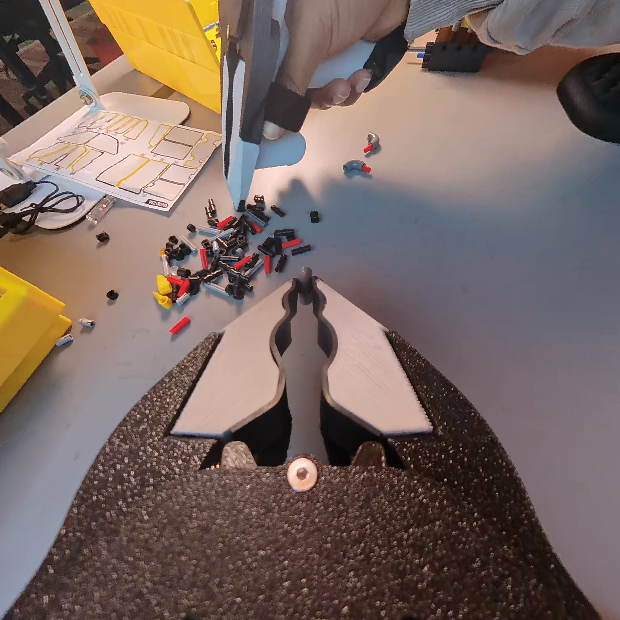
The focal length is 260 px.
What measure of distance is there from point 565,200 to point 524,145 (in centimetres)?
7.4

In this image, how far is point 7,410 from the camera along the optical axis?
181 mm

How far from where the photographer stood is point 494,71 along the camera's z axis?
305mm

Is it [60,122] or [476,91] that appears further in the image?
[60,122]

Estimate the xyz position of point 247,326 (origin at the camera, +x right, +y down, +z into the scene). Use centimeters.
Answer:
(-2.4, 0.6, 10.0)

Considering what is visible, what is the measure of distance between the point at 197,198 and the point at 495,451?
0.957ft

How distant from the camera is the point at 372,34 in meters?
0.176

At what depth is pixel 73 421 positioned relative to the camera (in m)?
0.173

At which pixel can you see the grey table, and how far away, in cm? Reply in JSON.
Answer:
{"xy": [470, 302], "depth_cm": 18.4}

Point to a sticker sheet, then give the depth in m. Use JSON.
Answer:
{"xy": [127, 157], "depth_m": 0.288}

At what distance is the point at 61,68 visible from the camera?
175.5 cm

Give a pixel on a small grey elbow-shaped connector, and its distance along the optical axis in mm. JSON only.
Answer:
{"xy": [305, 285], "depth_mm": 145}

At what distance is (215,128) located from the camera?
1.022 ft

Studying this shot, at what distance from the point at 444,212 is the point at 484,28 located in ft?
0.404

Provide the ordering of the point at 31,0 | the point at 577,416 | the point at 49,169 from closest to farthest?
the point at 577,416, the point at 49,169, the point at 31,0

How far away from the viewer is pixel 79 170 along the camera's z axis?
27.0cm

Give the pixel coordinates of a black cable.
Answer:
(40, 204)

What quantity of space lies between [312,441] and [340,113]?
339 millimetres

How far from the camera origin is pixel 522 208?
0.214m

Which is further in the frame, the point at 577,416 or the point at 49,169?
the point at 49,169

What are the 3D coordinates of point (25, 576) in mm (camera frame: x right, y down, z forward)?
(-152, 142, 139)
